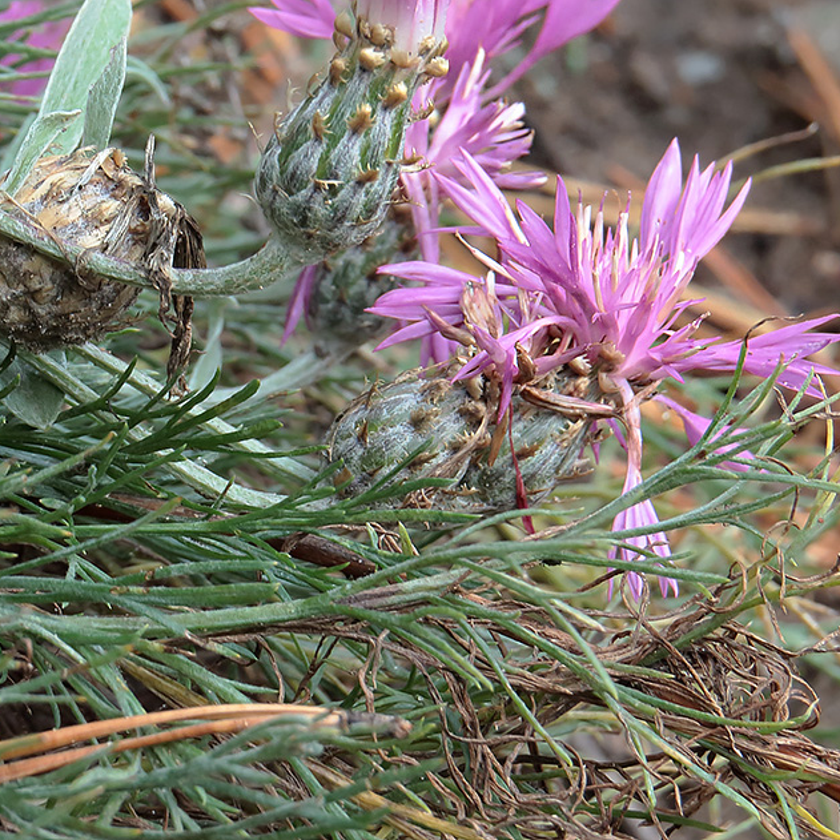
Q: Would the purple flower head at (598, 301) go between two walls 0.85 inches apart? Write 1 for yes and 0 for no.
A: 0
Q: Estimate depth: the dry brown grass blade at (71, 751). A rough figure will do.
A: It's 6 inches away.
